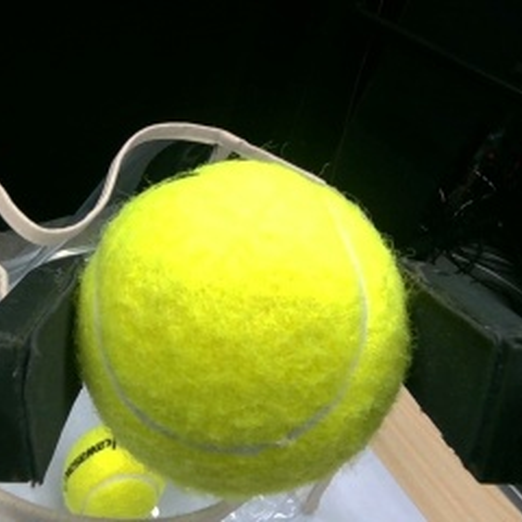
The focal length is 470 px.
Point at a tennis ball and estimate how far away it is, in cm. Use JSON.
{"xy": [244, 322], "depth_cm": 5.9}
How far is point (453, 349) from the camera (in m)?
0.074
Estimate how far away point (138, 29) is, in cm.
107.9
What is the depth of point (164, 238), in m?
0.064
